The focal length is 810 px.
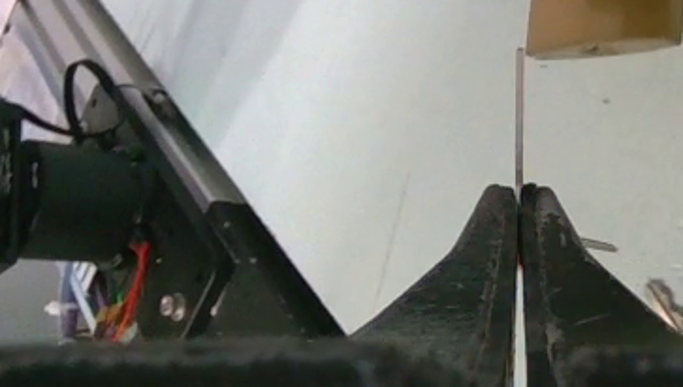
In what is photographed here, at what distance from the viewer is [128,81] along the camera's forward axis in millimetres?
543

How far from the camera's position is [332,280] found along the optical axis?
36.9 centimetres

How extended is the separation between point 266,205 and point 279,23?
0.094 meters

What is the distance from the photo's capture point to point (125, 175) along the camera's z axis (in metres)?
0.470

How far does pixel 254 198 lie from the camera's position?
0.423m

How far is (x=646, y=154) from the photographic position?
252 millimetres

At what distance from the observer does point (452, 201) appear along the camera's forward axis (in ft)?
1.043

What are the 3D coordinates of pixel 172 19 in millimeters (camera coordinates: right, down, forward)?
(-99, -106, 514)

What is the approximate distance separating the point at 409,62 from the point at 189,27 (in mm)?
195

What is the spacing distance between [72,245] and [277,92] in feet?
0.438

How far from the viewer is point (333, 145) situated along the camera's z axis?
38.0 cm

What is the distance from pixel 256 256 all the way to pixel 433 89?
5.12 inches

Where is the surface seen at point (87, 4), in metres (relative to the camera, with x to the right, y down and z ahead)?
(-0.178, -0.137, 0.623)

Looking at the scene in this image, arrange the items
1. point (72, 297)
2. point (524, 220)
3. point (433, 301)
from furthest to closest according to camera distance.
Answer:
point (72, 297) → point (524, 220) → point (433, 301)

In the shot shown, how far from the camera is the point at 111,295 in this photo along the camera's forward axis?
0.510 m

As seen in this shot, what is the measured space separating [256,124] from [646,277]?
9.31 inches

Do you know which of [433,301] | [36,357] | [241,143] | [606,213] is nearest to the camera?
[36,357]

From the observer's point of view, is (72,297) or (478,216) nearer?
(478,216)

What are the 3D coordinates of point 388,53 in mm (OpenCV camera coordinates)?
(21, -62, 358)

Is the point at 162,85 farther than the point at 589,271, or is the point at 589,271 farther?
the point at 162,85

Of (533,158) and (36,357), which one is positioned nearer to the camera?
(36,357)

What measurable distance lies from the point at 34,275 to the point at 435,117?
38.0cm

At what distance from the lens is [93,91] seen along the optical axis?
0.550 m
